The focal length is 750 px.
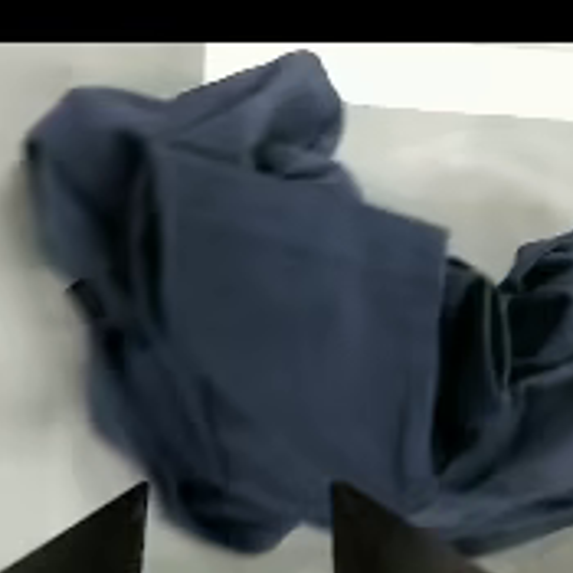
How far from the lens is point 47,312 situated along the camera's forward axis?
0.315 meters

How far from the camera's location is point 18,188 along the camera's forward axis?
330 millimetres

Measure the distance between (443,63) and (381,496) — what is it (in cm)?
22.9

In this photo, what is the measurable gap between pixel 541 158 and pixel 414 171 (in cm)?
7.1

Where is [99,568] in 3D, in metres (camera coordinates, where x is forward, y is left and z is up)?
(0.139, 0.036, -0.054)

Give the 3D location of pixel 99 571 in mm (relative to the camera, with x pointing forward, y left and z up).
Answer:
(139, 36, -55)

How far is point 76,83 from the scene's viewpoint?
351 millimetres

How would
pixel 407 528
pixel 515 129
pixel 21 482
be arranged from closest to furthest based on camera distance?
pixel 407 528 → pixel 21 482 → pixel 515 129

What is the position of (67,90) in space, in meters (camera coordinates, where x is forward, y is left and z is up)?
(0.346, 0.100, 0.089)

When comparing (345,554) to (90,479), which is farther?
(90,479)

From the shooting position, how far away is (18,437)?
297mm

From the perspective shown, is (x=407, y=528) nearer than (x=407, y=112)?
Yes

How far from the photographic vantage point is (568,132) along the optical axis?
1.342 feet

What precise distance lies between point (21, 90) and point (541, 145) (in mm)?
258

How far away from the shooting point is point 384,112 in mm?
386

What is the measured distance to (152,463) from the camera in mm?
294

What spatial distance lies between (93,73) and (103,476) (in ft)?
0.614

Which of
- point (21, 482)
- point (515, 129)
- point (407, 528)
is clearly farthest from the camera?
point (515, 129)

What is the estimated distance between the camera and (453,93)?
1.309 ft

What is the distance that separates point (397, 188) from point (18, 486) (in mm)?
222

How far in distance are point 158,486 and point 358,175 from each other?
17.7cm

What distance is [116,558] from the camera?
15.1 cm
